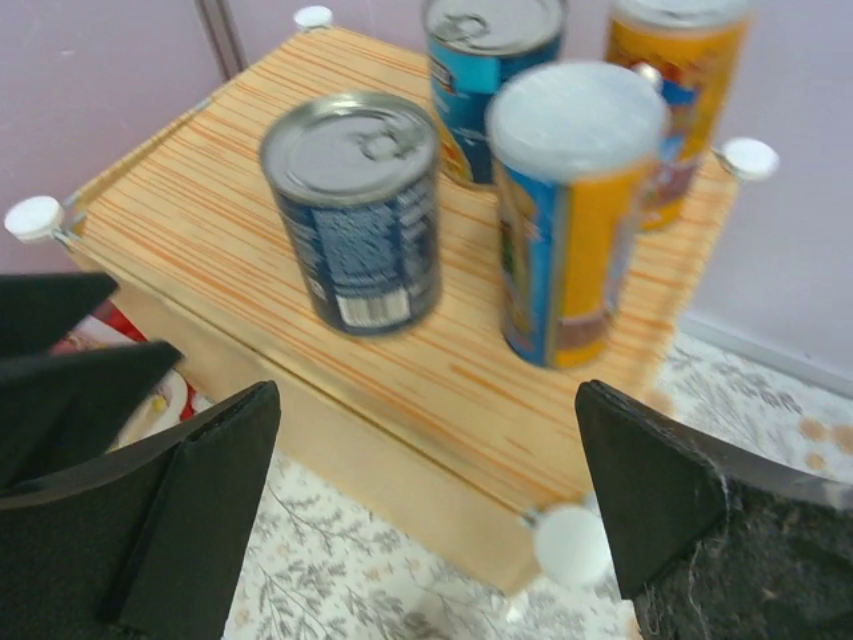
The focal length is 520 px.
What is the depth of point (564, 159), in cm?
18.2
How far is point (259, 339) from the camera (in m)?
0.307
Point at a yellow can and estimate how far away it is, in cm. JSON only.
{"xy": [576, 163], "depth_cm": 18.1}
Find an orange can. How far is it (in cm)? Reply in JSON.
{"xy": [688, 39], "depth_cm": 23.5}
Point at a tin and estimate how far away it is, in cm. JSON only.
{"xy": [351, 159], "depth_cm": 24.3}
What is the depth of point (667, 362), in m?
0.645
